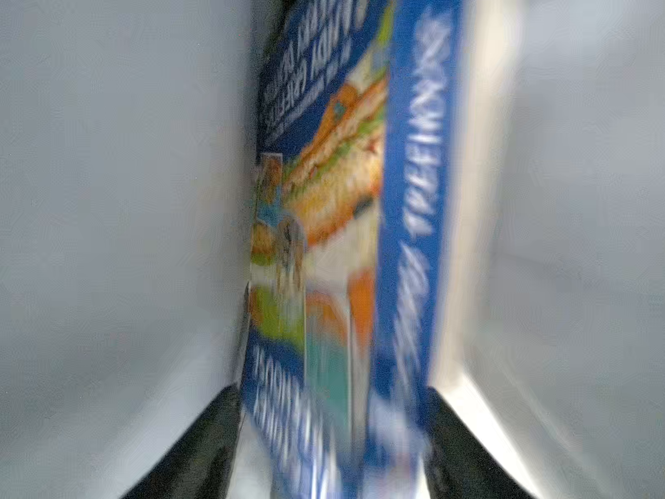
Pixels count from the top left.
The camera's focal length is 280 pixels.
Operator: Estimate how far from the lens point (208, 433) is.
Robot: 7.2 cm
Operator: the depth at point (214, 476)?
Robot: 7.7 cm
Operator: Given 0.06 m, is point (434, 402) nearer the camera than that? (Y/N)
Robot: N
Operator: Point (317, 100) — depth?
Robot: 11.6 cm
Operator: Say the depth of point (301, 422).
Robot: 12.2 cm
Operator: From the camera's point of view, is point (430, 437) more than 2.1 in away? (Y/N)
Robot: Y
